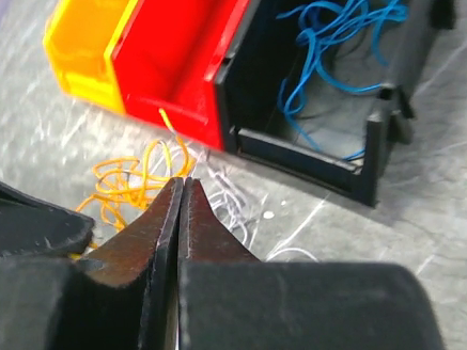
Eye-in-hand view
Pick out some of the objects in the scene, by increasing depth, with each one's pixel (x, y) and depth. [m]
white cable: [230, 199]; 0.349 m
orange cable: [122, 180]; 0.423 m

